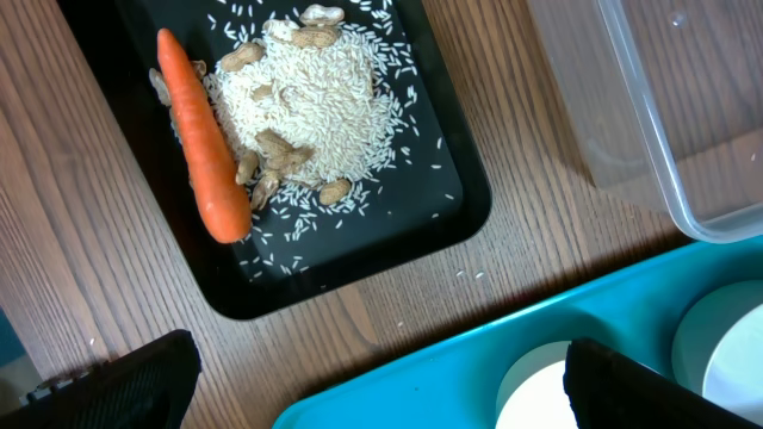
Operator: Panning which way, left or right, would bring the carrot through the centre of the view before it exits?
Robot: left
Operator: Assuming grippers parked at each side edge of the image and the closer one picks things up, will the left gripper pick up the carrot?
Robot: yes
